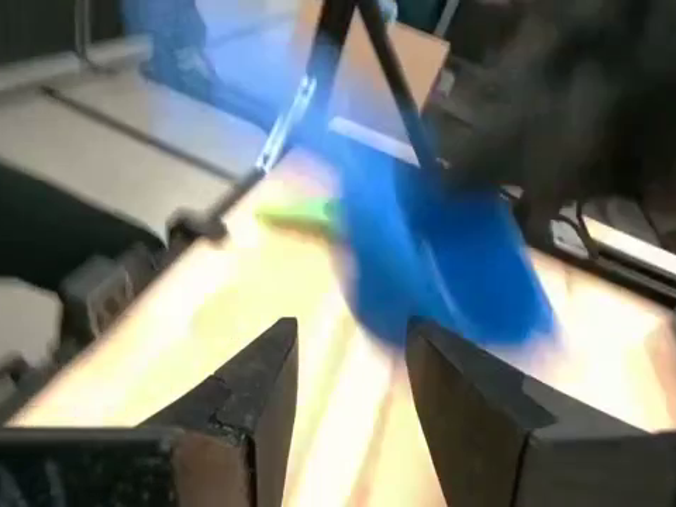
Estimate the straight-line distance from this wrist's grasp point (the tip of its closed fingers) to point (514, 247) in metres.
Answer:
0.069

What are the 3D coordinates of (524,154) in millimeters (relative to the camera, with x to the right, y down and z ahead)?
(60, -32, 150)

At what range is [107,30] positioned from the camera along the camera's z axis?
238.6 cm

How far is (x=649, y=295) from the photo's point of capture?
682 millimetres

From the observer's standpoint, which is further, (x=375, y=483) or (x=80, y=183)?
(x=80, y=183)

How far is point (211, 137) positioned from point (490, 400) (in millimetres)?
2379

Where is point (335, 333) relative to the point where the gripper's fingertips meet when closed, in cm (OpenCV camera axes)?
(-0.6, 5.8, 33.1)

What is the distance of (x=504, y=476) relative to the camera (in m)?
0.065

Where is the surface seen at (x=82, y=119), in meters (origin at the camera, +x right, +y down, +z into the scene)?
(-1.194, -0.628, 2.040)

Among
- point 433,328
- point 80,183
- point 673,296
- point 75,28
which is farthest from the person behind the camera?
point 75,28

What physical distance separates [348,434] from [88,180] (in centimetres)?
171.8

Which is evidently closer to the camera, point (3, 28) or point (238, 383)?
point (238, 383)

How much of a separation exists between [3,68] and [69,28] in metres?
0.415

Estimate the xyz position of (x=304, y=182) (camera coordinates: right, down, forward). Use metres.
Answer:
(-0.048, -0.100, 0.643)

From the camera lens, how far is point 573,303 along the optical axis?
0.620 meters

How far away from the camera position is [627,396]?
510mm

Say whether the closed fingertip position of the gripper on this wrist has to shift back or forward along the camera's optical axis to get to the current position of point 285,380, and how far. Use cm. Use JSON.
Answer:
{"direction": "back", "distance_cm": 3.0}

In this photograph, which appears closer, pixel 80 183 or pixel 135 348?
pixel 135 348

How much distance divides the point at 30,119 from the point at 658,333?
2.292 metres

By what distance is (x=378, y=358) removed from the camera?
0.435m

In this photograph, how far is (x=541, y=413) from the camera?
0.206 feet

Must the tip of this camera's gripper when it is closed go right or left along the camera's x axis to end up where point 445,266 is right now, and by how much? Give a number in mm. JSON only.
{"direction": "right", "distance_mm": 32}

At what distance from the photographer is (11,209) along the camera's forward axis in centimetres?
55.1

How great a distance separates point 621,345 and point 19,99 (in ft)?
8.045

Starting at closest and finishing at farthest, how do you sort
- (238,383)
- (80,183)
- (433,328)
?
(238,383) < (433,328) < (80,183)

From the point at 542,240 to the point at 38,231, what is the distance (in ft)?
2.297

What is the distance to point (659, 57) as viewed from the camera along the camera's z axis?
0.138 metres
